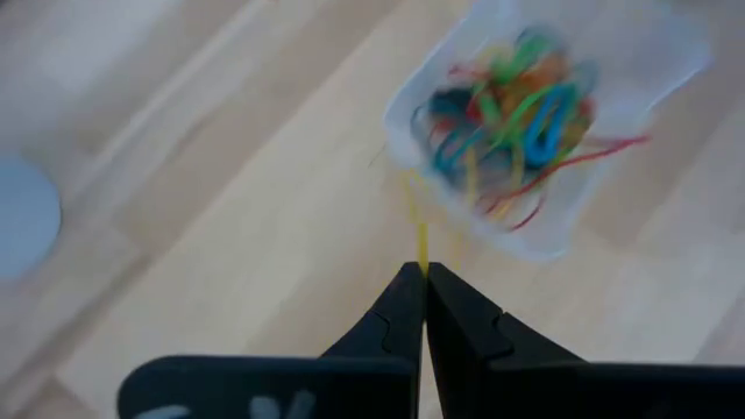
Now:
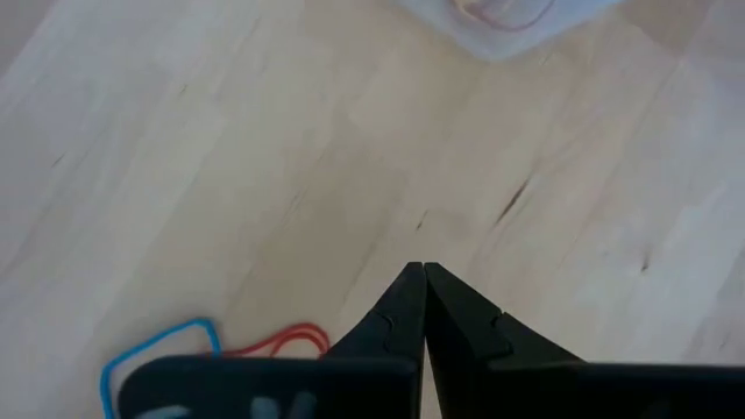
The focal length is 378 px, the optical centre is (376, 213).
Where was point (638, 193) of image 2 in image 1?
[584, 350]
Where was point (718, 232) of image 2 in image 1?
hidden
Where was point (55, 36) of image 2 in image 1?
[222, 202]
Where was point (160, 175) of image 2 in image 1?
[265, 293]
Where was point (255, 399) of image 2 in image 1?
on the gripper
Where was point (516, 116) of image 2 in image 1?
[500, 284]
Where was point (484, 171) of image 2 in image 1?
hidden
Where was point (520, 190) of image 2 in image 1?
hidden
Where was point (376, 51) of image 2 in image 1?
[411, 231]
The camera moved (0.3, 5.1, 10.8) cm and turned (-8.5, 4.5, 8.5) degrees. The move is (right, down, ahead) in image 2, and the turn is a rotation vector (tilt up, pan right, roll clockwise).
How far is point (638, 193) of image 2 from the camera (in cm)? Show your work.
In image 1: (584, 350)
Lens distortion: small
With the camera's turn undone = (584, 350) rotated by (8.5, -4.5, -8.5) degrees = (553, 258)
Shift in x = 553 - 638 = -85 px
Pixels from centre = 553 - 376 = 177 px
Depth = (focal length × move right - pixels from centre × move ahead) / shift = (378 × 0.3 - 177 × 10.8) / (-85) = (113.4 - 1911.6) / (-85) = -1798.2 / (-85) = 21.2 cm
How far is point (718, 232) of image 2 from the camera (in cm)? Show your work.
In image 1: hidden, so can't triangulate
Estimated depth ≈ 22.0 cm
